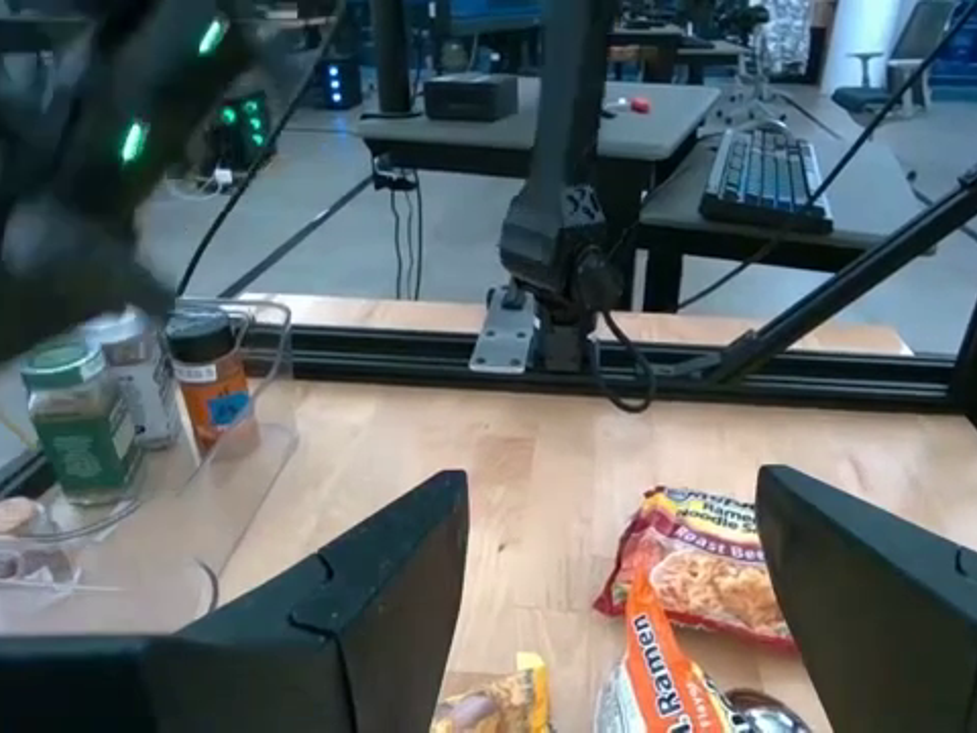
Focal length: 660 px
up-down alignment to the Beef Flavor ramen packet @ (693, 530), tool frame - 16.8cm down.
forward gap from the jaw tips along the tool axis to the black cap - 34.7cm.
sideways offset of the black cap from fingertips - 25.5cm to the left.
fingertip plane to the Beef Flavor ramen packet @ (693, 530) - 24.3cm.
the Beef Flavor ramen packet @ (693, 530) lateral displacement from the fingertips - 7.6cm to the right.
